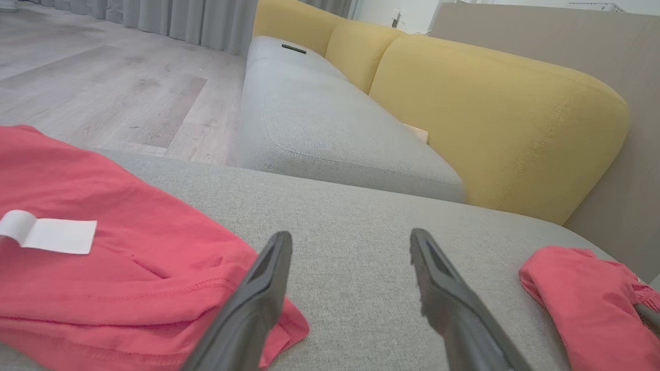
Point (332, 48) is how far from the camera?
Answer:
It's 2.53 m away.
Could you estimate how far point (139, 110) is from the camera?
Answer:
Around 1.42 m.
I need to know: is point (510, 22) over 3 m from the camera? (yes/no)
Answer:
No.
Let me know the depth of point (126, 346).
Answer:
0.14 m.
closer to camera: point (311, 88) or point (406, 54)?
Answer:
Point (311, 88), I think.
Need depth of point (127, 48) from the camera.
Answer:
2.34 m, roughly.
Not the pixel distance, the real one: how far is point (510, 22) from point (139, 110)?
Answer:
The distance is about 1.65 m.
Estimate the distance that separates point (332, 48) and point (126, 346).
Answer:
Estimated: 2.67 m.
